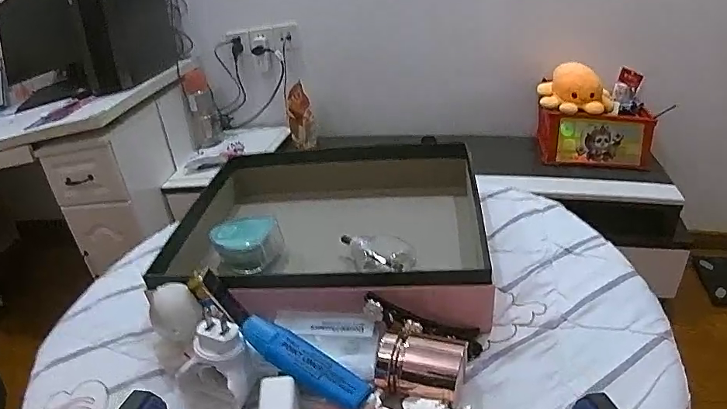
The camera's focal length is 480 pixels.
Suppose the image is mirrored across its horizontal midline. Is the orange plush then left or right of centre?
right

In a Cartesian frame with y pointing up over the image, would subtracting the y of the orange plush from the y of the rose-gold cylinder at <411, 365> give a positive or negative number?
negative

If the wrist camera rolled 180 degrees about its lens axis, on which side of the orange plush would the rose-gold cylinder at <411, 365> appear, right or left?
right

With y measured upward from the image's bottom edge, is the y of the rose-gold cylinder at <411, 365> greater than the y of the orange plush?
no

